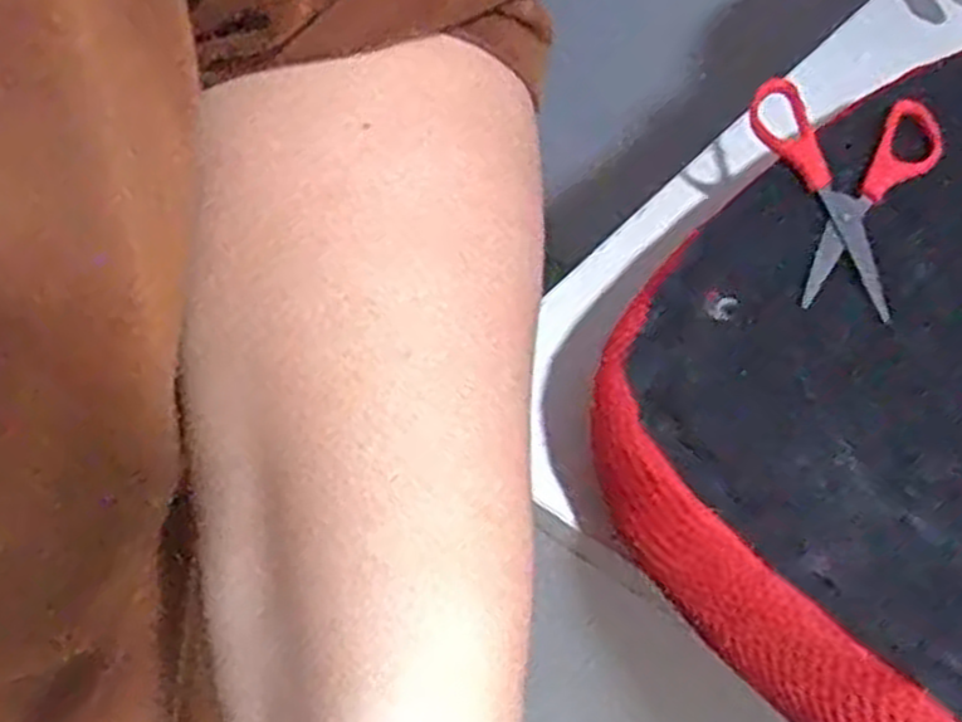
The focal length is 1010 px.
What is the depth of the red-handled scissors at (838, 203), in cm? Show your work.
Opposite edges: (889, 111), (889, 322)
Actual span across the line of sight ≈ 9.4 cm
Span in pixels = 322 − 111 = 211 px
Depth = focal length × actual span ÷ span in pixels = 1010 × 9.4 ÷ 211 = 45.0 cm
